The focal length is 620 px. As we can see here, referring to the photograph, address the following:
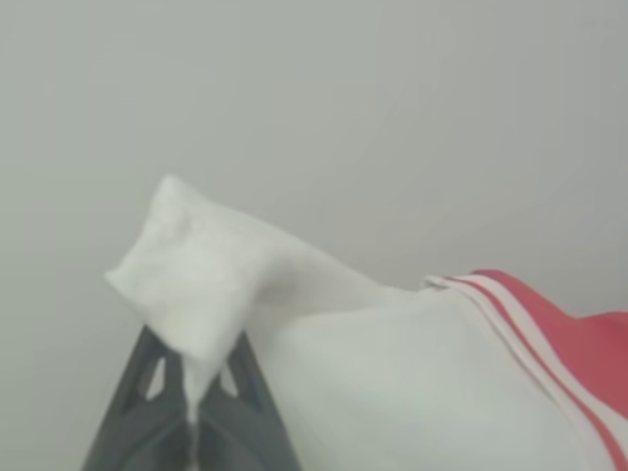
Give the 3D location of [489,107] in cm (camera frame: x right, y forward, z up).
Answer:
(9.6, 37.0, 7.2)

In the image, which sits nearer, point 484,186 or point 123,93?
point 123,93

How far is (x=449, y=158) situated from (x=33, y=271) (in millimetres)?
251

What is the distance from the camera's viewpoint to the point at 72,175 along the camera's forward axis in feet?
1.071

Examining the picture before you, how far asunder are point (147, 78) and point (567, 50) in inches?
9.11

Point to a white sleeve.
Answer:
[418,446]

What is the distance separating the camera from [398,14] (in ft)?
1.125

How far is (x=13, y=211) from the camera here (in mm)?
324

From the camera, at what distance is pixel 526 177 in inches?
15.31

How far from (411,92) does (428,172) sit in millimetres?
48

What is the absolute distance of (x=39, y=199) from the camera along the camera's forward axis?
0.325 m

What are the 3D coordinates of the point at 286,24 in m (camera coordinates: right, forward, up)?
(-0.016, 0.332, 0.111)

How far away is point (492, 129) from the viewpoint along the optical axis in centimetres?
37.4

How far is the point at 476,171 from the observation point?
14.99 inches

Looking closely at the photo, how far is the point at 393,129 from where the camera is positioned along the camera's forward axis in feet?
1.189

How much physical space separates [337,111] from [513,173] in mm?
114
